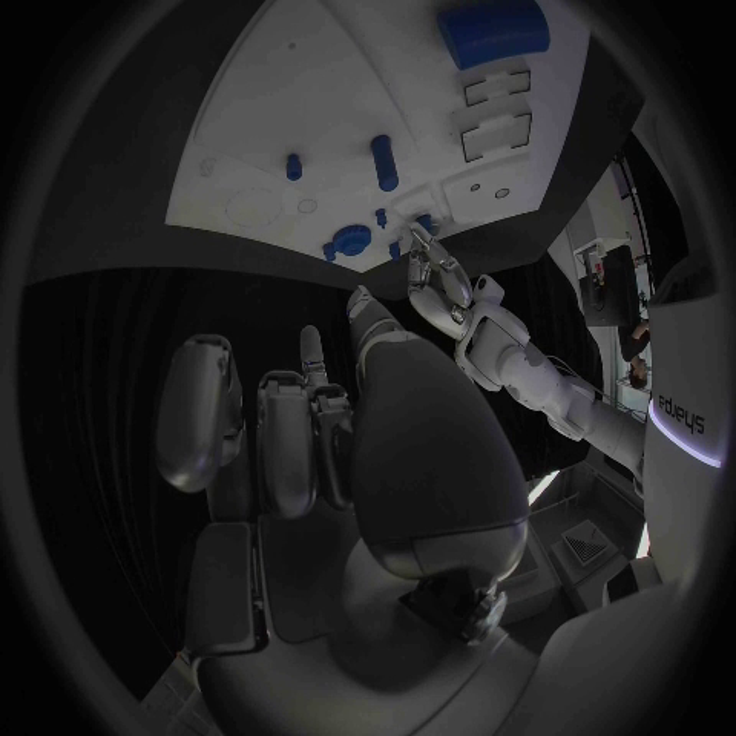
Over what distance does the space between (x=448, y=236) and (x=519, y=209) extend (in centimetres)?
14.3

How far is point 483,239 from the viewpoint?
374 mm

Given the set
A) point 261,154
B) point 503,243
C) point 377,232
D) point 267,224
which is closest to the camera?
point 261,154

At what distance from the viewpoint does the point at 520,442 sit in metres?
1.059

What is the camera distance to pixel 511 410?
1088mm

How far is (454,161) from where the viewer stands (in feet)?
0.555

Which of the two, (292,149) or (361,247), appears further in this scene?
(361,247)

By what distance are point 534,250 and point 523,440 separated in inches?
41.04

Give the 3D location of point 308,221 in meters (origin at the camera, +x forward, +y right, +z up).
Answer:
(0.242, -0.073, 0.156)

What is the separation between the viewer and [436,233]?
12.84 inches

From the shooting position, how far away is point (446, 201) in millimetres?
237

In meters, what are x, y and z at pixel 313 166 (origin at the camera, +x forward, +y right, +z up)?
(0.145, -0.044, 0.142)

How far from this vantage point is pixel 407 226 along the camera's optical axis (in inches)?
11.82

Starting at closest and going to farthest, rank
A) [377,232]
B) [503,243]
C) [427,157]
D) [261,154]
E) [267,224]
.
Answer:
[261,154]
[427,157]
[267,224]
[377,232]
[503,243]

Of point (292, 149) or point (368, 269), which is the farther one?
point (368, 269)

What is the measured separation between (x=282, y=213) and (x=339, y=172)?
94mm

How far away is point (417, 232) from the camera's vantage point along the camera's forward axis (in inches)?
10.39

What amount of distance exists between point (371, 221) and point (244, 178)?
184 millimetres

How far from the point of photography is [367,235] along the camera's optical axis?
0.291m

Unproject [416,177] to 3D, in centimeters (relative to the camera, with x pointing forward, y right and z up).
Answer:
(19.4, 6.1, 17.6)

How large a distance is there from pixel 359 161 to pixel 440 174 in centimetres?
10.6

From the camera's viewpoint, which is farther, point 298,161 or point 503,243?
point 503,243

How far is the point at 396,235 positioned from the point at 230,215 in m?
0.259
